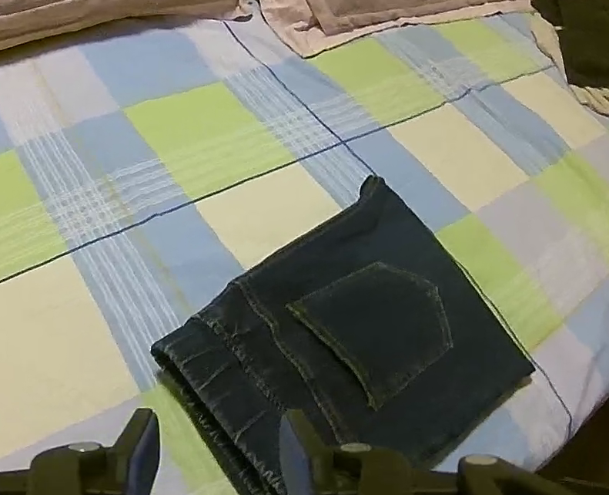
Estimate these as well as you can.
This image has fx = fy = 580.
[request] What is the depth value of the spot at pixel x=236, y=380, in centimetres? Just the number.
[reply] 44.6
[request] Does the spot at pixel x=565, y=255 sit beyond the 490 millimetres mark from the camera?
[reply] Yes.
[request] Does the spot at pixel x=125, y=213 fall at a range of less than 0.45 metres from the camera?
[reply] No.
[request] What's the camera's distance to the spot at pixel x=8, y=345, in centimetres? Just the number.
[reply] 45.0
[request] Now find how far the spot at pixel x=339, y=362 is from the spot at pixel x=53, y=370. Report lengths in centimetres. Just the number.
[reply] 24.3
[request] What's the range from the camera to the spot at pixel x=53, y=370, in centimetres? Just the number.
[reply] 44.5
